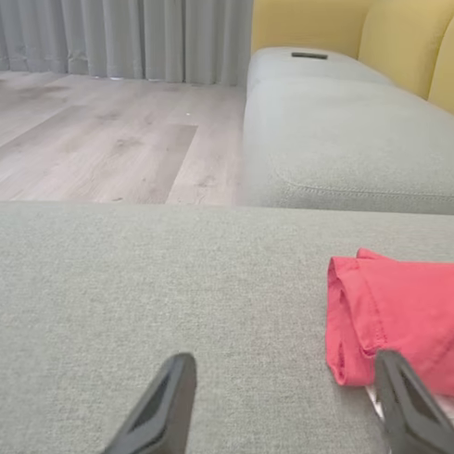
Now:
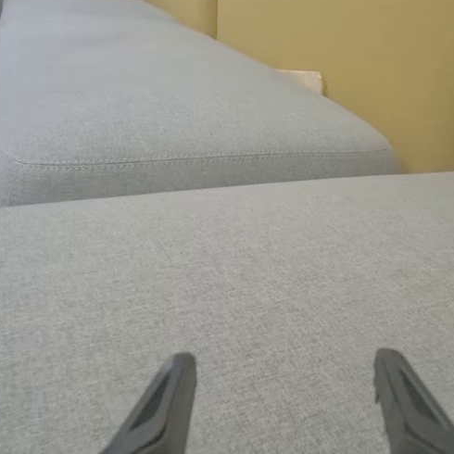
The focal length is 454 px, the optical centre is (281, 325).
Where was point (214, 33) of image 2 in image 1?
[426, 96]
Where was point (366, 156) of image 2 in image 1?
out of view
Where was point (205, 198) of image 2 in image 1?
[433, 218]
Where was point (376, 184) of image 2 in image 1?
out of view
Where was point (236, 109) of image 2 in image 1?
[450, 161]
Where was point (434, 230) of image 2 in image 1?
out of view
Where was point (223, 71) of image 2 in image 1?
[439, 130]
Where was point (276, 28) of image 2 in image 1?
out of view
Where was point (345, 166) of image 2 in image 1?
out of view
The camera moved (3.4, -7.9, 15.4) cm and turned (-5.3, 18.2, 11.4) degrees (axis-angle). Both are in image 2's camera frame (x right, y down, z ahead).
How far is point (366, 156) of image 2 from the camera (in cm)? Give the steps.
In image 1: out of view, so can't triangulate
Depth by eye ≈ 63.6 cm
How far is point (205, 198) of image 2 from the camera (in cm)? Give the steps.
In image 1: (433, 218)
Lens distortion: small
Corrected for the turn = (433, 218) rotated by (5.3, -18.2, -11.4) degrees = (259, 165)
Shift in x = 259 − 205 = 54 px
Pixels from centre = 259 − 281 = -22 px
Depth = (focal length × move right − pixels from centre × move ahead) / shift = (454 × 3.4 − (-22) × 15.4) / 54 = (1543.6 − (-338.8)) / 54 = 1882.4 / 54 = 34.9 cm
